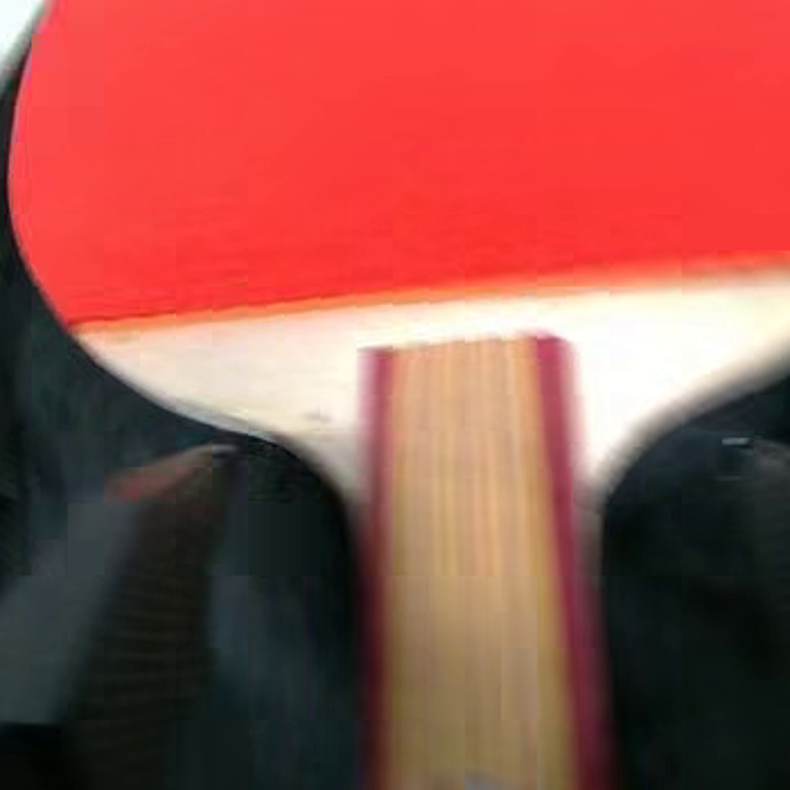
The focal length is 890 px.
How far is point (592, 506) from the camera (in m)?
0.111
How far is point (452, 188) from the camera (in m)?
0.141
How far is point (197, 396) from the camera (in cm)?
13.7
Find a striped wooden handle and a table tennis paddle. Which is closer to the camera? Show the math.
Striped wooden handle: pixel (461, 642), depth ≈ 10.5 cm
Table tennis paddle: pixel (524, 125), depth ≈ 14.3 cm
Depths: 10.5 < 14.3
Closer to the camera: striped wooden handle
